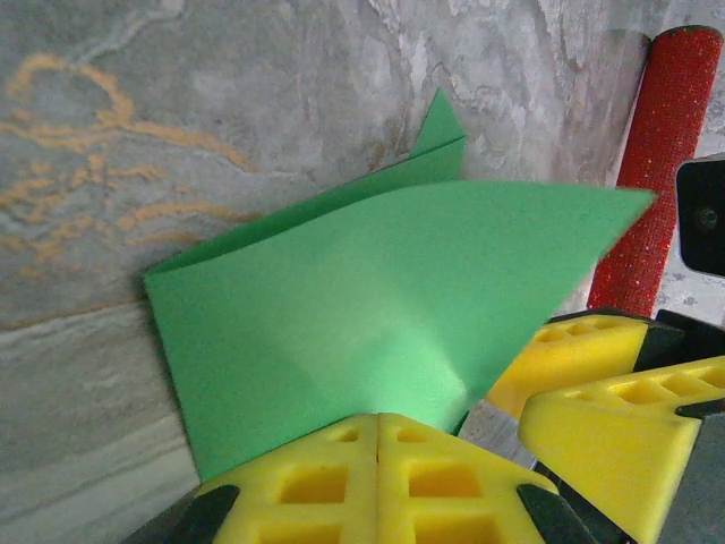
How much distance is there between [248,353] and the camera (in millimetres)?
63

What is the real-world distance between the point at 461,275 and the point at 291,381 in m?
0.05

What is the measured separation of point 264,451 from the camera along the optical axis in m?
0.07

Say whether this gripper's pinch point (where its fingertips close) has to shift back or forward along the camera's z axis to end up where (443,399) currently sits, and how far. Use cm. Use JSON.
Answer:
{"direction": "forward", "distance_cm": 2.4}

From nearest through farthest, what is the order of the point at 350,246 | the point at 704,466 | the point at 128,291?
the point at 128,291, the point at 350,246, the point at 704,466

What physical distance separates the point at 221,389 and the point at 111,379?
0.01 m

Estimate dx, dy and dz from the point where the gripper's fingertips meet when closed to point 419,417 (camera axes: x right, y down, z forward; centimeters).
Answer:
(1.1, 0.1, 1.7)

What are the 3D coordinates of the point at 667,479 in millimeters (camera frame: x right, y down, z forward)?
(71, 49, 104)

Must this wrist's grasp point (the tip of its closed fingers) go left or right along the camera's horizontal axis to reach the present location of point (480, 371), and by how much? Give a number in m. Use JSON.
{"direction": "right", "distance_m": 0.031}

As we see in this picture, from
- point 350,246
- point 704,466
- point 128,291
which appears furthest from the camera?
point 704,466

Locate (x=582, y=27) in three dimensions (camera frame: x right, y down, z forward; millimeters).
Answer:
(79, -90, 161)

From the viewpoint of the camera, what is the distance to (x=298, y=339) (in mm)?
70

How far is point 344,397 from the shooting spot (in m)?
0.08

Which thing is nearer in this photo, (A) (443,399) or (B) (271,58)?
(B) (271,58)

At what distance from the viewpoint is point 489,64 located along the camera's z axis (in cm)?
10.7

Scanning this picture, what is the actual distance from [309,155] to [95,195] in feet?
0.10

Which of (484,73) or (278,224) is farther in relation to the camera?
(484,73)

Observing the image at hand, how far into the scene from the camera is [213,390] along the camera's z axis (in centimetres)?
6.0

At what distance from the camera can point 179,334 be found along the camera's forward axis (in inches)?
2.11

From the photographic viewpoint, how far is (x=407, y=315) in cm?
9.2

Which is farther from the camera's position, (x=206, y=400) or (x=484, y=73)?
(x=484, y=73)

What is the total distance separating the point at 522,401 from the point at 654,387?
4.5 cm

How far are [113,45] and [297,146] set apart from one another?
26 mm

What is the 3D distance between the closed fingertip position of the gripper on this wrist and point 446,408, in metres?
0.04

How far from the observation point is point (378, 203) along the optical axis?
3.01 inches

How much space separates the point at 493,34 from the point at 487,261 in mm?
54

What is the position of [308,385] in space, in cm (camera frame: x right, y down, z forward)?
(-1.0, 1.9, 7.5)
